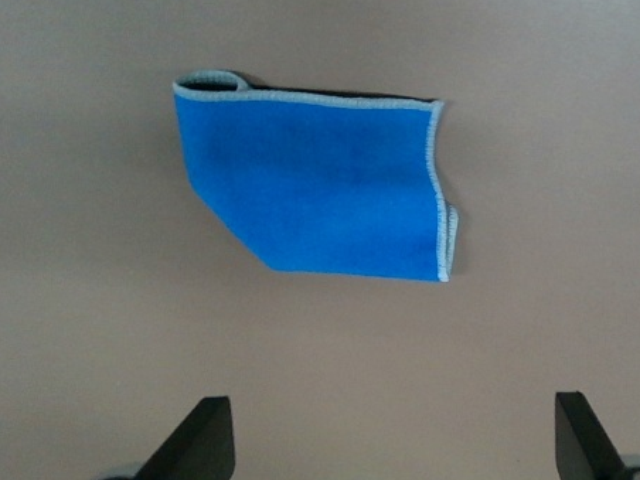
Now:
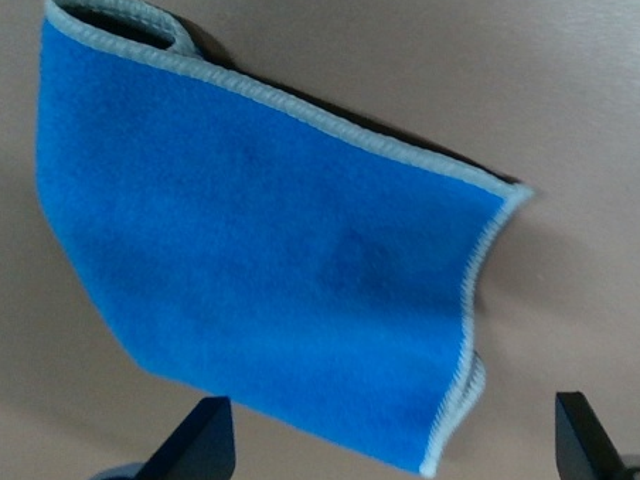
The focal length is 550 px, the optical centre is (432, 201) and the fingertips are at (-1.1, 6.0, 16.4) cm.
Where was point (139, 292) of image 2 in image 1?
[258, 223]
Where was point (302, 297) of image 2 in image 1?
[343, 194]
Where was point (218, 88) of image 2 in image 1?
[267, 101]
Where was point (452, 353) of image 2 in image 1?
[431, 203]
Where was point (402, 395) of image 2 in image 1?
[415, 237]
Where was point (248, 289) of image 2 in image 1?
[314, 201]
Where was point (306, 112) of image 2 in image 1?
[314, 99]
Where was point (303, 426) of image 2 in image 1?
[368, 273]
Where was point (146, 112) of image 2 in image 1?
[235, 125]
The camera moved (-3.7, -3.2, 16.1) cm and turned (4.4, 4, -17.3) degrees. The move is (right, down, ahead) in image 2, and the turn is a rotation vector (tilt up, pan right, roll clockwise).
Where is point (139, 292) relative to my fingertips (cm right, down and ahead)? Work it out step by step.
Match in image 1: (258, 223)
Lens distortion: small
Corrected for the turn = (258, 223) rotated by (-4.4, -4, 17.3) degrees = (210, 206)
Shift in y = 206 - 292 = -86 px
Pixels from centre = 206 - 201 = 5 px
Depth = (focal length · move down - pixels from centre · move ahead) / shift = (550 · (-3.2) - 5 · 16.1) / (-86) = (-1760 - 80.5) / (-86) = -1840.5 / (-86) = 21.4 cm
Right of the camera = (x - centre x) · depth / focal length = (139 - 432) · 21.4 / 550 = -11.4 cm
Down from the camera = (y - centre y) · depth / focal length = (292 - 201) · 21.4 / 550 = 3.5 cm
Offset = (right, down, depth) - fingertips = (-11.4, 3.5, 21.4) - (-1.1, 6.0, 16.4) = (-10.3, -2.5, 5.0) cm
Would the fingertips close on that exact spot? no
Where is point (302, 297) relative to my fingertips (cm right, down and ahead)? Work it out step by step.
Match in image 1: (343, 194)
Lens distortion: small
Corrected for the turn = (343, 194) rotated by (-4.4, -4, 17.3) degrees = (303, 203)
Shift in y = 203 - 297 = -94 px
Pixels from centre = 203 - 201 = 2 px
Depth = (focal length · move down - pixels from centre · move ahead) / shift = (550 · (-3.2) - 2 · 16.1) / (-94) = (-1760 - 32.2) / (-94) = -1792.2 / (-94) = 19.1 cm
Right of the camera = (x - centre x) · depth / focal length = (302 - 432) · 19.1 / 550 = -4.5 cm
Down from the camera = (y - centre y) · depth / focal length = (297 - 201) · 19.1 / 550 = 3.3 cm
Offset = (right, down, depth) - fingertips = (-4.5, 3.3, 19.1) - (-1.1, 6.0, 16.4) = (-3.4, -2.7, 2.7) cm
Would the fingertips close on that exact spot? no
